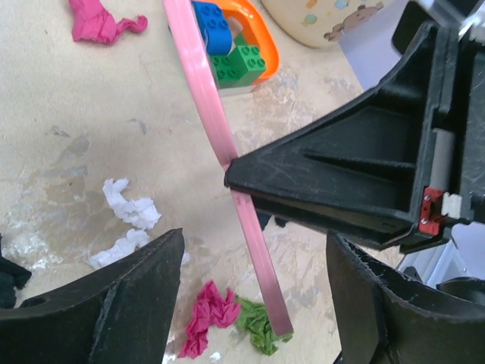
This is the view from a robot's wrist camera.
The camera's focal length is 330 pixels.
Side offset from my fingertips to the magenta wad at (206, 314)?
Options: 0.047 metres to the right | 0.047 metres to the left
0.047 metres to the left
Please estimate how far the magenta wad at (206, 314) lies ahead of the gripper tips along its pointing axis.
0.020 metres
